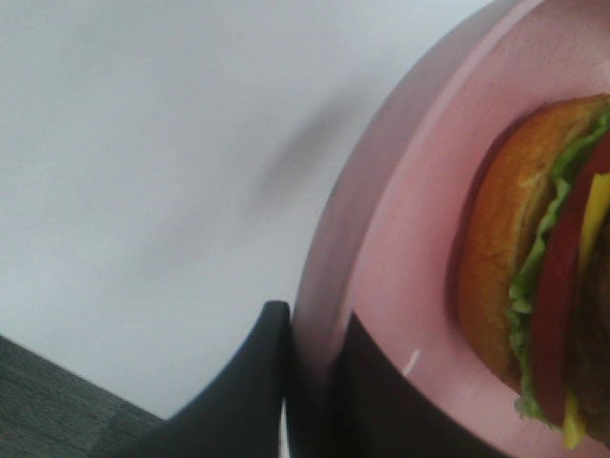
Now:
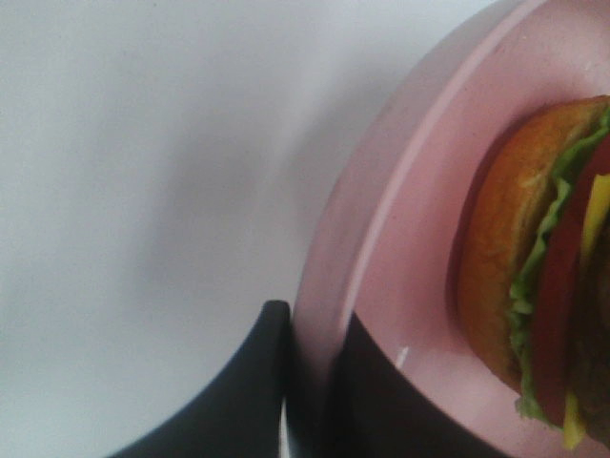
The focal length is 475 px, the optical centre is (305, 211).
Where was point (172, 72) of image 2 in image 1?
[245, 50]
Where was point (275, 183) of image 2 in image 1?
[283, 163]
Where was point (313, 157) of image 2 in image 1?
[317, 159]
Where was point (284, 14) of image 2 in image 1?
[336, 49]
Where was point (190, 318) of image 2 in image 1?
[180, 231]
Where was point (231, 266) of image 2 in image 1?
[226, 208]
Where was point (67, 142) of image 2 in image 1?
[155, 60]
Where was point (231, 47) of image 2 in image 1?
[292, 53]
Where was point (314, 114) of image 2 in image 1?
[330, 128]
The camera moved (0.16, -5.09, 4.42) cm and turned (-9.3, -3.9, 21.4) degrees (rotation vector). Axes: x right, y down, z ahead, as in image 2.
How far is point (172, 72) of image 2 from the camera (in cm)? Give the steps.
In image 1: (245, 50)
Lens distortion: small
Corrected for the turn = (245, 50) rotated by (9.3, 3.9, -21.4) degrees = (202, -8)
Shift in y = -8 - 72 = -80 px
Pixels from centre = -8 - 211 = -219 px
Depth = (focal length * move down - pixels from centre * move ahead) / shift = (475 * (-5.09) - (-219) * 4.42) / (-80) = (-2417.75 - (-967.98)) / (-80) = -1449.77 / (-80) = 18.1 cm
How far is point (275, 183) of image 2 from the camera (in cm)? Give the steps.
In image 1: (283, 163)
Lens distortion: small
Corrected for the turn = (283, 163) rotated by (9.3, 3.9, -21.4) degrees = (284, 91)
Shift in y = 91 - 183 = -92 px
Pixels from centre = 91 - 211 = -120 px
Depth = (focal length * move down - pixels from centre * move ahead) / shift = (475 * (-5.09) - (-120) * 4.42) / (-92) = (-2417.75 - (-530.4)) / (-92) = -1887.35 / (-92) = 20.5 cm
